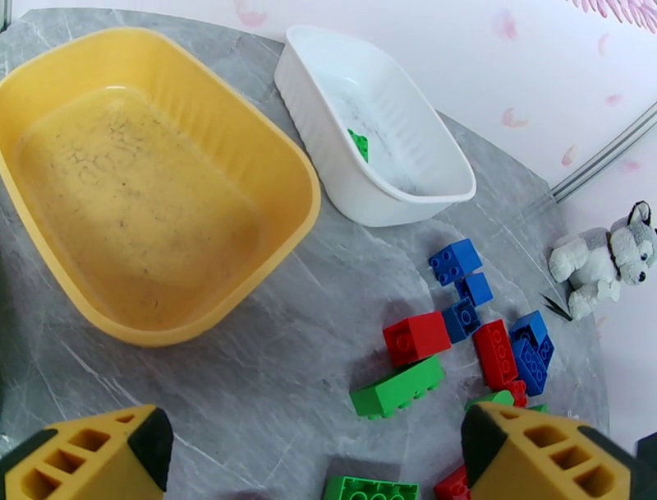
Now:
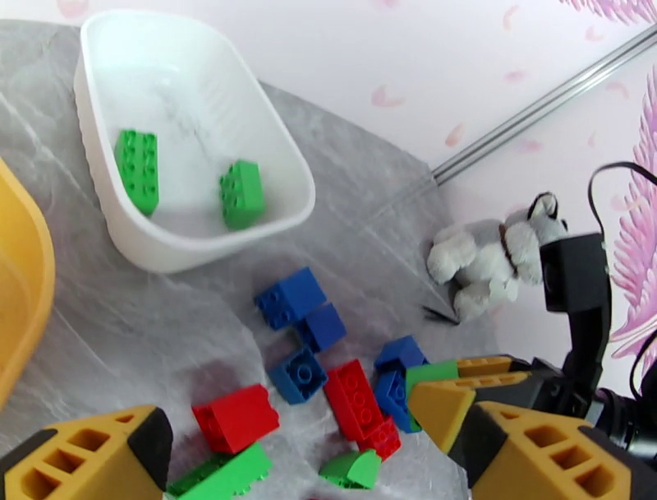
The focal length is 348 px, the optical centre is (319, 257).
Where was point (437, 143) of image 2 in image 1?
[555, 162]
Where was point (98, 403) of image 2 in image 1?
[312, 313]
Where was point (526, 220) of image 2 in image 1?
[627, 226]
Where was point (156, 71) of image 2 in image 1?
[337, 81]
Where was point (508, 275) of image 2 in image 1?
[613, 276]
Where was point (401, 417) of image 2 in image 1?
[529, 378]
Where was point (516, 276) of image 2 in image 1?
[619, 277]
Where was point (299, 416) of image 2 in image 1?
[456, 356]
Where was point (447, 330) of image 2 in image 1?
[563, 322]
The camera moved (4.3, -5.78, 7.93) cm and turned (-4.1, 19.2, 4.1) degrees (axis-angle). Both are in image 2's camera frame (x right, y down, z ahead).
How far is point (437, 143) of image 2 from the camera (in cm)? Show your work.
Same point in image 1: (555, 162)
Lens distortion: too large to triangulate
Depth by eye ~ 66.0 cm
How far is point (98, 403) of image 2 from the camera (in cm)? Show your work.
Same point in image 1: (312, 313)
Lens distortion: too large to triangulate
Depth by eye ~ 15.2 cm
